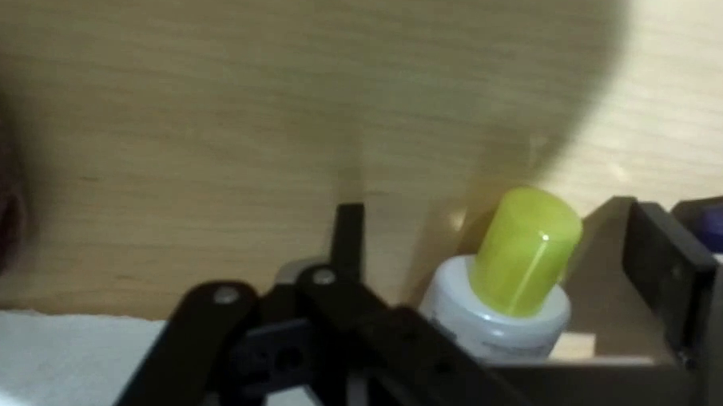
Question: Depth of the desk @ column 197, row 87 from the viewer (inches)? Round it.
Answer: 6 in

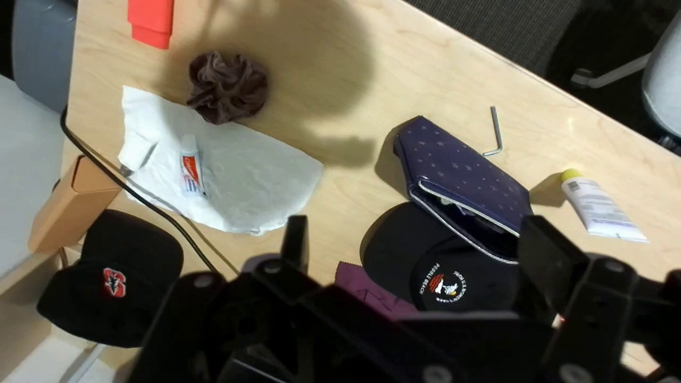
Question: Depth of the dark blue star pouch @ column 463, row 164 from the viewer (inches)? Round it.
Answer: 17 in

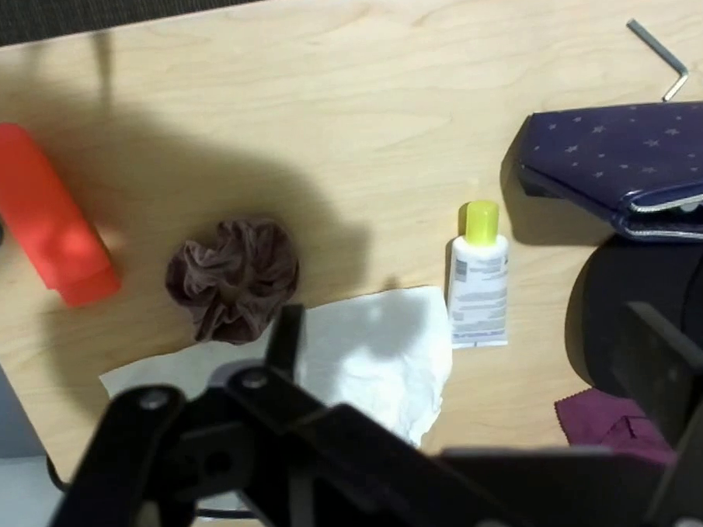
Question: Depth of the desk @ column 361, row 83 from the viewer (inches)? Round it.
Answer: 15 in

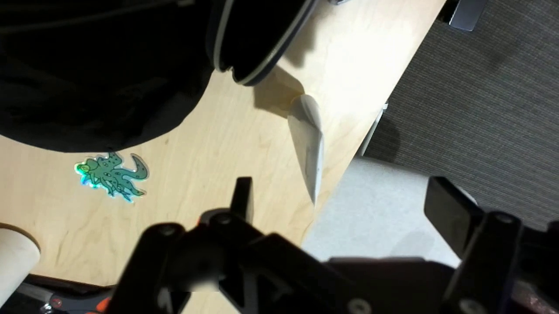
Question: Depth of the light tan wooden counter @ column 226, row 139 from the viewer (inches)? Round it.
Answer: 13 in

